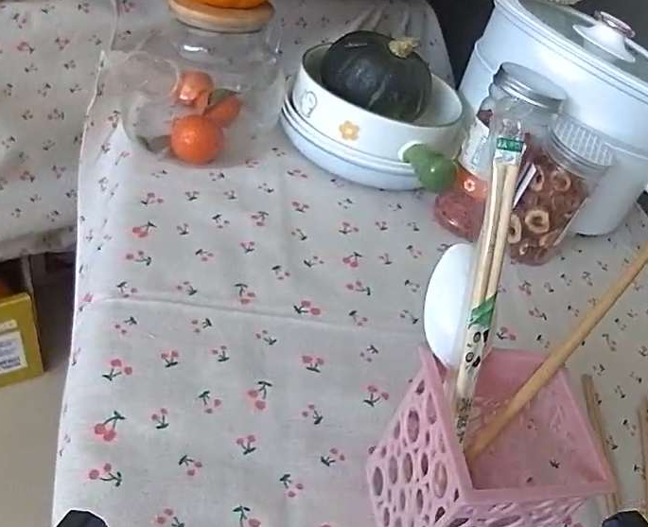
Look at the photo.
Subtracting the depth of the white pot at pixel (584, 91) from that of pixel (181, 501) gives -17.4 cm.
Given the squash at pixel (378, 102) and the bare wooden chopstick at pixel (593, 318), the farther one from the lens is the squash.
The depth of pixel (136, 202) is 40.6 cm.
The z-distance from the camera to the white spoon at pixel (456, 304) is 22.8 cm.
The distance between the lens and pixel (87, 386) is 29.3 cm.
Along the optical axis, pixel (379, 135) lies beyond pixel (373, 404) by 11.7 cm.
